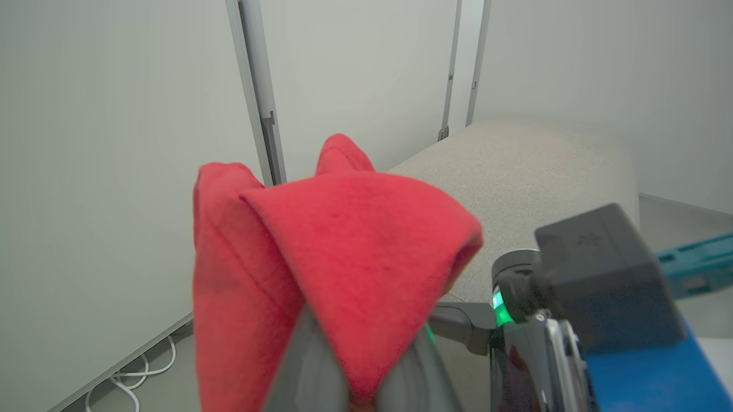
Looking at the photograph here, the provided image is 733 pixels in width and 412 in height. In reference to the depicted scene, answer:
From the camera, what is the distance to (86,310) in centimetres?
50.0

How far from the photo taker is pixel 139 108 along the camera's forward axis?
0.481m

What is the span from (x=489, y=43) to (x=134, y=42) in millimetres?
1339

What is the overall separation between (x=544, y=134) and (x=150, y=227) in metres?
1.153

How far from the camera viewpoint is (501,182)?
0.624 m

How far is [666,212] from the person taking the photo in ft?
3.446

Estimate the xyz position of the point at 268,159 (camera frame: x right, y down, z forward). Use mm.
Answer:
(-258, -102, 729)

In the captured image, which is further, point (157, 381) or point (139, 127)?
point (157, 381)

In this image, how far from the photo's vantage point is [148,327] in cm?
60.3

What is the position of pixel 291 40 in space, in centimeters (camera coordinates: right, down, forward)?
(-18.3, -38.7, 67.1)

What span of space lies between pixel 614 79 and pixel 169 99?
4.760 feet

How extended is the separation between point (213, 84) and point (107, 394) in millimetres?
725

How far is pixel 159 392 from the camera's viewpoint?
593mm

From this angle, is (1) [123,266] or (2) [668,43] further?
(2) [668,43]

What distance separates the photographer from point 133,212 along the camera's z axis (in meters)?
0.521

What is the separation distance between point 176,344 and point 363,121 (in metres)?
0.853

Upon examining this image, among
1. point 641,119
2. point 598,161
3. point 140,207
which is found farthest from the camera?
point 641,119

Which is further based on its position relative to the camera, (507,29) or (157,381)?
(507,29)

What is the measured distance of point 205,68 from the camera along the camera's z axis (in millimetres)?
545

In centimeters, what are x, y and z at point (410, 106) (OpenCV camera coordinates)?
(19.0, -39.7, 119.4)

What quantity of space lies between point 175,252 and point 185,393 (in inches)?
12.41

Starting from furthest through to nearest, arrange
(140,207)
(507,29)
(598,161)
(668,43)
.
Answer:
1. (507,29)
2. (668,43)
3. (598,161)
4. (140,207)

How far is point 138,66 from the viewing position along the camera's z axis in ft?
1.513
